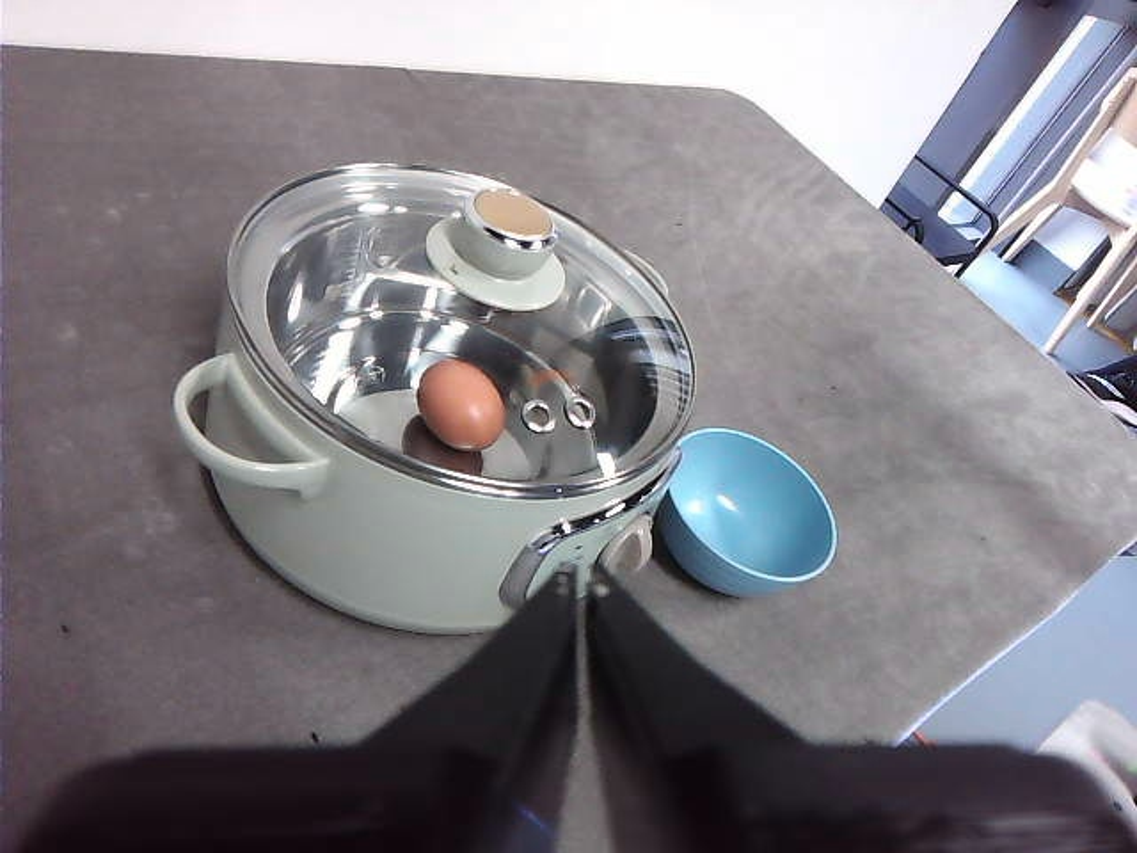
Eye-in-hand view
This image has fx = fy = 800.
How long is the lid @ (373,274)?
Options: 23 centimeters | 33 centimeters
23 centimeters
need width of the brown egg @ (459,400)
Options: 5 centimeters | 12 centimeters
5 centimeters
